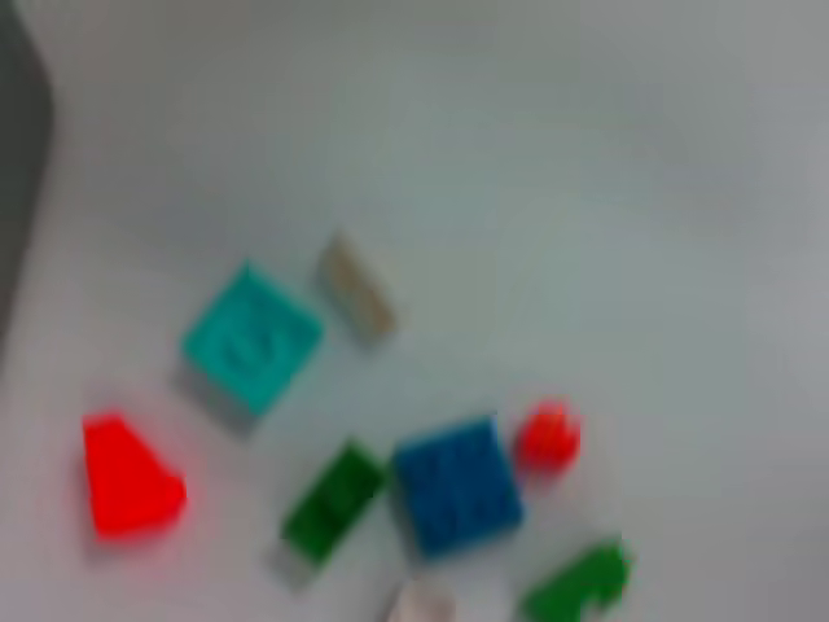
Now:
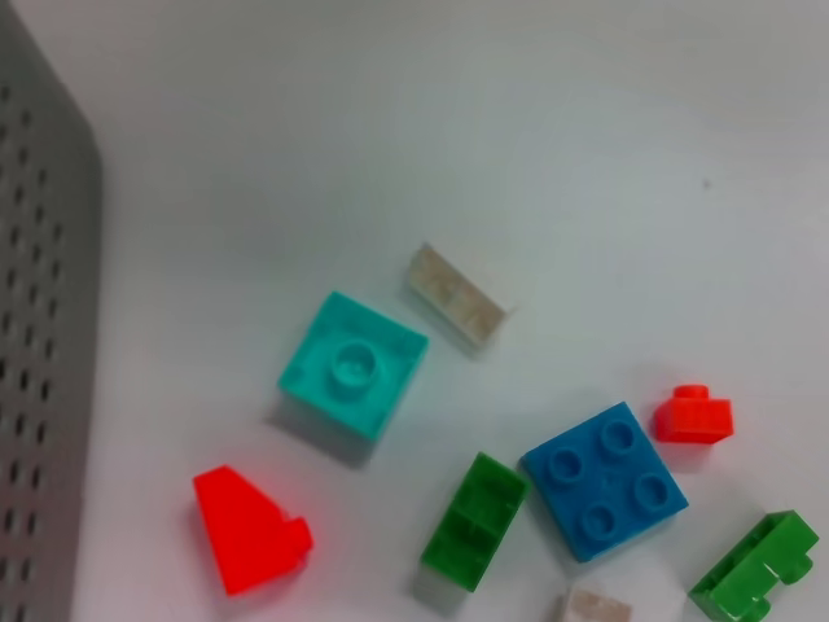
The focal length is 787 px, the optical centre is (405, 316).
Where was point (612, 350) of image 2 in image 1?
[495, 368]
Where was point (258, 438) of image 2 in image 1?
[155, 396]
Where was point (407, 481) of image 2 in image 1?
[284, 457]
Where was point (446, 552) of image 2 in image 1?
[306, 529]
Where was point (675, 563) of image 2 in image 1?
[512, 570]
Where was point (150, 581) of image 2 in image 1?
[31, 509]
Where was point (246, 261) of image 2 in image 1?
[176, 231]
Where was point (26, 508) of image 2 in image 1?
out of view
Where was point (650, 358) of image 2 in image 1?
[529, 381]
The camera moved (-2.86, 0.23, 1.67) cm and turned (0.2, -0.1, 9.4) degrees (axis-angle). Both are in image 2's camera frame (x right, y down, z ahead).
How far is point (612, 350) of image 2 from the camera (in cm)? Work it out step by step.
In image 1: (495, 368)
Lens distortion: small
With the camera's turn undone = (495, 368) rotated by (-0.2, 0.1, -9.4) degrees = (504, 355)
Parallax in x = 504 - 612 = -108 px
Pixels from centre = 504 - 405 = 99 px
Depth = (focal length · move right - pixels from centre · move ahead) / parallax = (787 · (-2.86) - 99 · 1.67) / (-108) = (-2250.82 - 165.33) / (-108) = -2416.15 / (-108) = 22.4 cm
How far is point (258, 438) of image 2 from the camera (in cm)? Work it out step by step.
In image 1: (155, 396)
Lens distortion: small
With the camera's turn undone = (155, 396) rotated by (-0.2, 0.1, -9.4) degrees = (173, 438)
Parallax in x = 173 - 258 = -85 px
Pixels from centre = 173 - 405 = -232 px
Depth = (focal length · move right - pixels from centre · move ahead) / parallax = (787 · (-2.86) - (-232) · 1.67) / (-85) = (-2250.82 - (-387.44)) / (-85) = -1863.38 / (-85) = 21.9 cm
